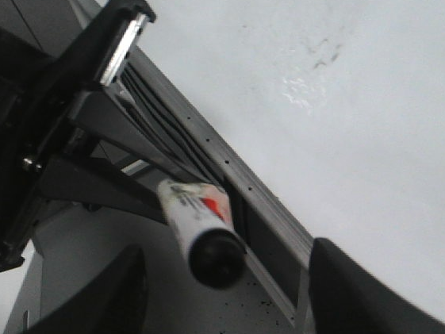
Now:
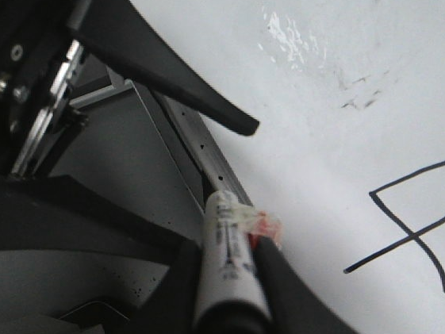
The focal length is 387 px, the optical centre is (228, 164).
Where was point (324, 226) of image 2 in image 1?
[321, 173]
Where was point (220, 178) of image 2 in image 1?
[227, 162]
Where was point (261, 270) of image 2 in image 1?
on the gripper
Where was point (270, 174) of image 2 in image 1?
[267, 144]
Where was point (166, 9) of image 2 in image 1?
[163, 40]
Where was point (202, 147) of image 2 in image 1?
[208, 140]
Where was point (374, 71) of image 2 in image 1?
[333, 29]
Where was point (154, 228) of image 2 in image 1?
moved
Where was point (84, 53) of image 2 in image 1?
moved
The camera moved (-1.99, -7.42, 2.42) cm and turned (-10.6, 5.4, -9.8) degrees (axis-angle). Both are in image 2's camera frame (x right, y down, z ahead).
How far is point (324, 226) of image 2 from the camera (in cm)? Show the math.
Same point in image 1: (321, 173)
Lens distortion: small
Without the rotation = (321, 173) rotated by (10.6, -5.4, 9.8) degrees = (287, 114)
Disparity in y = 114 - 226 = -112 px
Pixels from centre = 114 - 164 = -50 px
Depth = (focal length * move down - pixels from centre * move ahead) / disparity = (387 * (-7.42) - (-50) * 2.42) / (-112) = (-2871.54 - (-121)) / (-112) = -2750.54 / (-112) = 24.6 cm
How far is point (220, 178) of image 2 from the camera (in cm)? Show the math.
Same point in image 1: (227, 162)
Lens distortion: small
Without the rotation = (227, 162) rotated by (10.6, -5.4, 9.8) degrees = (197, 86)
Disparity in y = 86 - 178 = -92 px
Pixels from centre = 86 - 164 = -78 px
Depth = (focal length * move down - pixels from centre * move ahead) / disparity = (387 * (-7.42) - (-78) * 2.42) / (-92) = (-2871.54 - (-188.76)) / (-92) = -2682.78 / (-92) = 29.2 cm
